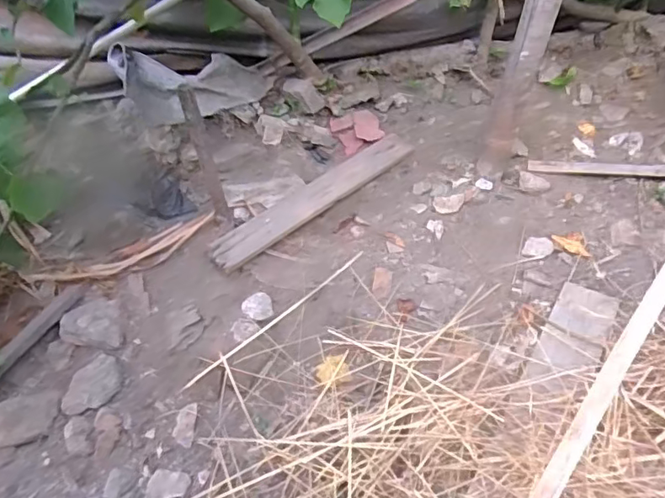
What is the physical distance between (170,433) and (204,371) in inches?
4.94

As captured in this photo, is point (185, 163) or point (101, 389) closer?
point (101, 389)

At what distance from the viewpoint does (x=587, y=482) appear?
2.459 feet

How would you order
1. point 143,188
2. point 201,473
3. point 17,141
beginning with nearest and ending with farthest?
point 201,473
point 17,141
point 143,188

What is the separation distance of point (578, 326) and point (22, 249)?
44.84 inches

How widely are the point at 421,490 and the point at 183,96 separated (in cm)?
80.3

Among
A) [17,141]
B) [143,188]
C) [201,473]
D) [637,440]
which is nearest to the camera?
[637,440]

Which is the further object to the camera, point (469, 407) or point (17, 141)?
point (17, 141)

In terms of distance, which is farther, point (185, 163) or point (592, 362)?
point (185, 163)

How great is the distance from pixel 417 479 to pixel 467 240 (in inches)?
21.53

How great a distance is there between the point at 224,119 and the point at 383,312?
67.3 cm

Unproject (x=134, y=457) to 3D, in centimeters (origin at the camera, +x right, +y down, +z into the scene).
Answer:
(-33.9, 35.7, 91.3)

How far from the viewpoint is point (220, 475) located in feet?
2.913

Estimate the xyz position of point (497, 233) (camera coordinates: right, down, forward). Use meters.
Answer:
(0.370, -0.035, 1.198)

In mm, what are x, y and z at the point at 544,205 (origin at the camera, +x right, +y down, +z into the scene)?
(492, -101, 1238)

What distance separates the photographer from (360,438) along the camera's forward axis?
0.901 meters

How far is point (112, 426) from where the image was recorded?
0.949 meters

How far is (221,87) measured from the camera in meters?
1.363

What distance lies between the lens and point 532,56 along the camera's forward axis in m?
1.088

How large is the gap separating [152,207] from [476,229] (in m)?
0.766

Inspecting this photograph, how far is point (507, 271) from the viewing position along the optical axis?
1128mm

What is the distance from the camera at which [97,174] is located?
1.303 meters

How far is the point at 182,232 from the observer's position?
1238 mm
